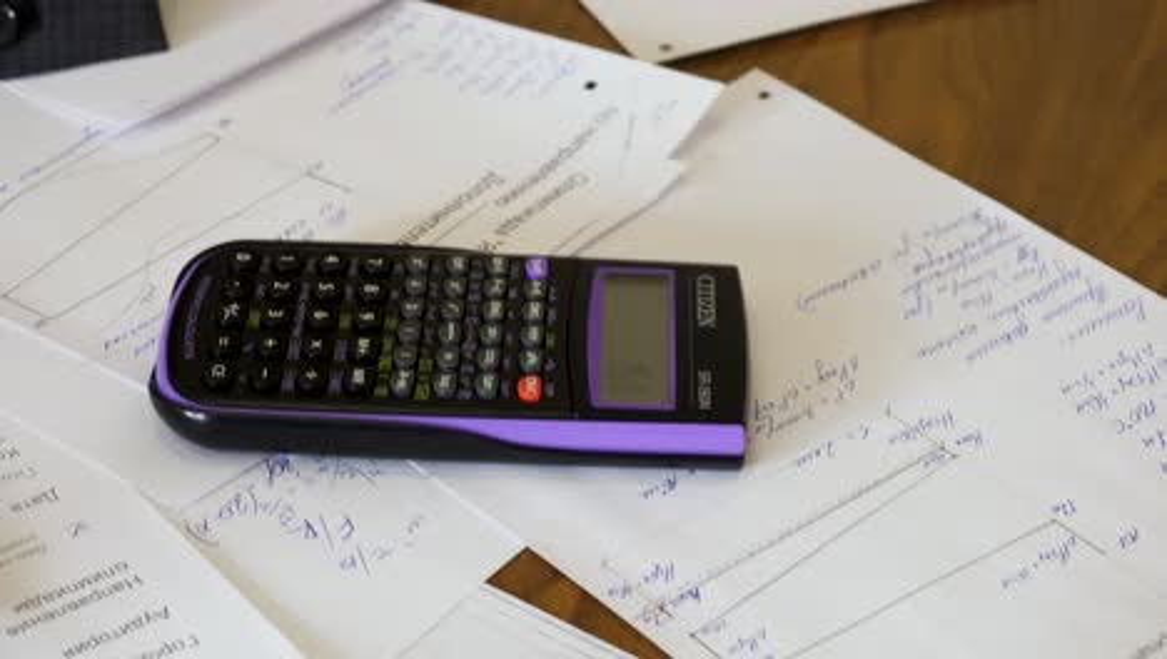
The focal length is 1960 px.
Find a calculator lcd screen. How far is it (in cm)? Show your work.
Location: (637, 340)
Edges: (637, 273), (637, 405)
Size in the image = 405 - 273 = 132 px
Real size ≈ 3.5 cm
Depth = focal length * real size / size in the image = 1960 * 3.5 / 132 = 52.0 cm
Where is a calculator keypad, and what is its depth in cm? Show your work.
Location: (385, 328)
Edges: (203, 325), (559, 333)
Size in the image = sqrt((559 - 203)^2 + (333 - 325)^2) = 356 px
Real size ≈ 9.4 cm
Depth = focal length * real size / size in the image = 1960 * 9.4 / 356 = 51.8 cm
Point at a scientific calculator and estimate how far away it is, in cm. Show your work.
Location: (455, 353)
Edges: (160, 343), (744, 368)
Size in the image = sqrt((744 - 160)^2 + (368 - 343)^2) = 585 px
Real size ≈ 15.3 cm
Depth = focal length * real size / size in the image = 1960 * 15.3 / 585 = 51.3 cm
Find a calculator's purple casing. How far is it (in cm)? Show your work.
Location: (489, 428)
Edges: (155, 393), (744, 378)
Size in the image = sqrt((744 - 155)^2 + (393 - 378)^2) = 589 px
Real size ≈ 15.1 cm
Depth = focal length * real size / size in the image = 1960 * 15.1 / 589 = 50.2 cm
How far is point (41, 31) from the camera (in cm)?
60.6
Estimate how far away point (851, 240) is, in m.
0.576
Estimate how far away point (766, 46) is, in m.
0.640
